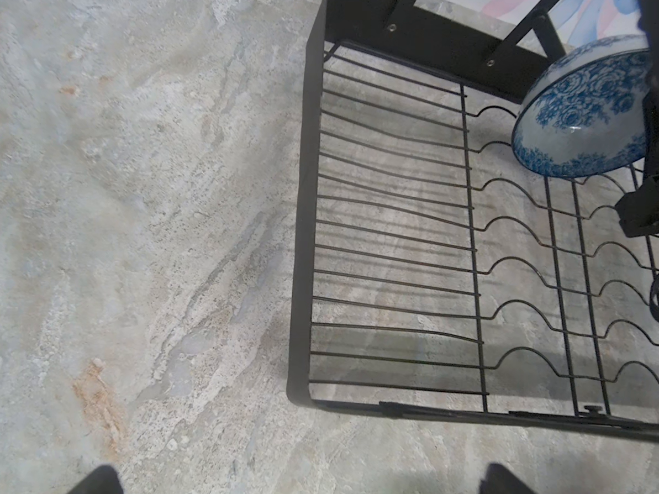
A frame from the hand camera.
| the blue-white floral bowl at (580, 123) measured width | 8.8 centimetres |
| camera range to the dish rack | 32.2 centimetres |
